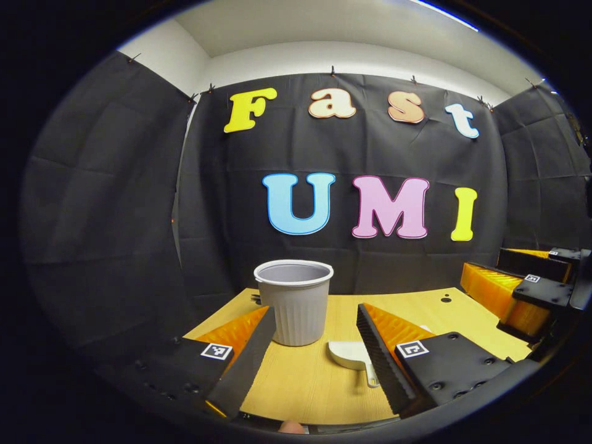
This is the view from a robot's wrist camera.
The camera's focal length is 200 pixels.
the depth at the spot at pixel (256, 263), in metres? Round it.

0.92 metres

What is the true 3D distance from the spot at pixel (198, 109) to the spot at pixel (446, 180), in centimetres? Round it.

146 centimetres

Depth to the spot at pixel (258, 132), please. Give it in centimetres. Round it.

90 centimetres

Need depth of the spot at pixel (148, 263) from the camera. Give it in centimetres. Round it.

68 centimetres

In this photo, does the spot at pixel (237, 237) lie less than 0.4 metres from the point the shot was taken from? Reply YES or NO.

NO

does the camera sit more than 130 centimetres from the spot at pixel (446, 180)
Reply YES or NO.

NO

